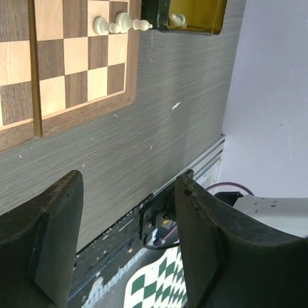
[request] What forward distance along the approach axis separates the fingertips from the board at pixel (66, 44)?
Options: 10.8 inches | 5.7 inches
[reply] 5.7 inches
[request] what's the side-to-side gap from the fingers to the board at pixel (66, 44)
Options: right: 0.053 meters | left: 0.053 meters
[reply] left: 0.053 meters
